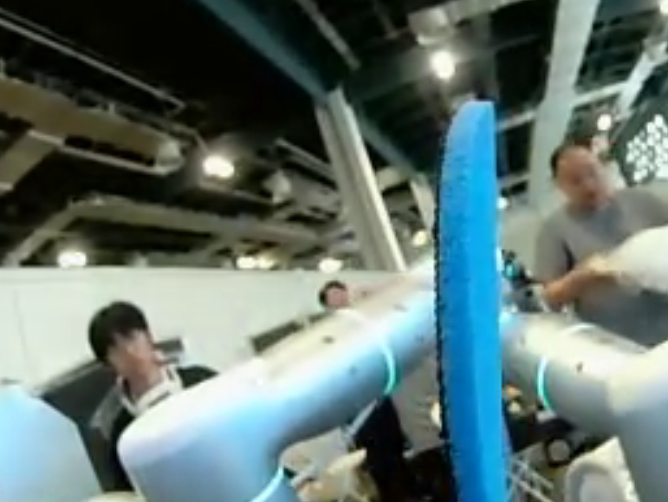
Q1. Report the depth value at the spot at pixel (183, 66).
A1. 4.85 meters

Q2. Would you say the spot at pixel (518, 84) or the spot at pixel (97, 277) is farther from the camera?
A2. the spot at pixel (518, 84)

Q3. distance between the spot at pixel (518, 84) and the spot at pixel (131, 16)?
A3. 4.80 meters

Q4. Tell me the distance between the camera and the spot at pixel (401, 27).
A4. 5.59 meters

